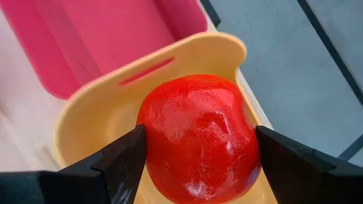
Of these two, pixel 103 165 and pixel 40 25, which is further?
pixel 40 25

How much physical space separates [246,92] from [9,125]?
0.22m

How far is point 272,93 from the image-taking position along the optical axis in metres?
1.20

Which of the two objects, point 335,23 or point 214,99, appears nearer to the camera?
point 214,99

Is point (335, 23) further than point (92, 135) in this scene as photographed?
Yes

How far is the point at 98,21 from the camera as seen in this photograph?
0.19 metres

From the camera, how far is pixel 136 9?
0.20 meters

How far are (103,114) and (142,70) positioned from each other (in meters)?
0.06

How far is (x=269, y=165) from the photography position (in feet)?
0.29

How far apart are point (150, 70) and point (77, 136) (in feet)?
0.22

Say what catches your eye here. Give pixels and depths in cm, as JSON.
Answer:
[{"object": "glossy red tomato", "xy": [196, 136], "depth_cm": 8.8}]

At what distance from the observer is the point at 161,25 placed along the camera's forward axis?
20.3 cm

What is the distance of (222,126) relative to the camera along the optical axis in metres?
0.09

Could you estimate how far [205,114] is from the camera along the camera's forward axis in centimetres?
8.9

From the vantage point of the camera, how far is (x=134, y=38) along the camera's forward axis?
7.72 inches

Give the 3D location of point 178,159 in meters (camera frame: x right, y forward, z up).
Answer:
(-0.003, 0.089, -0.027)

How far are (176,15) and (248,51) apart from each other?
1.14 metres

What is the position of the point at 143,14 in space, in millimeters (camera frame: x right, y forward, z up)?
(-45, 201, 99)
